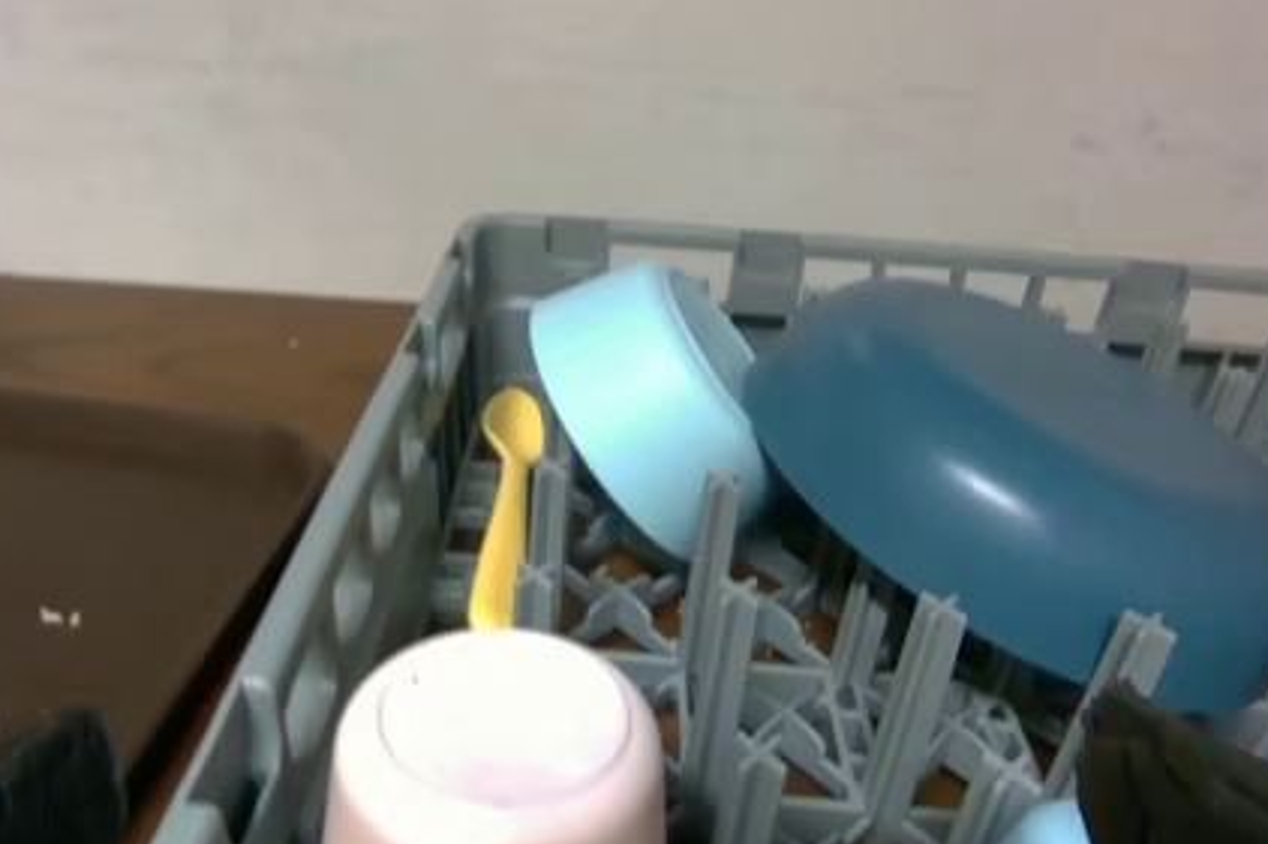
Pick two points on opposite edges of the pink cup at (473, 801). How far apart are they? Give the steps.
Real size: about 5.5 cm
Edge pixels: (329, 801), (662, 801)
Size in the image = 662 - 329 = 333 px
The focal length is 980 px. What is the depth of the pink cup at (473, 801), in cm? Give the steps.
Depth = focal length * real size / size in the image = 980 * 5.5 / 333 = 16.2 cm
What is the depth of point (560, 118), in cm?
57.2
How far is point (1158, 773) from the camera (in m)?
0.084
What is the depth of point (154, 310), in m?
0.599
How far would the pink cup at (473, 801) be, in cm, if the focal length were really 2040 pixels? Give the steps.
Depth = focal length * real size / size in the image = 2040 * 5.5 / 333 = 33.7 cm
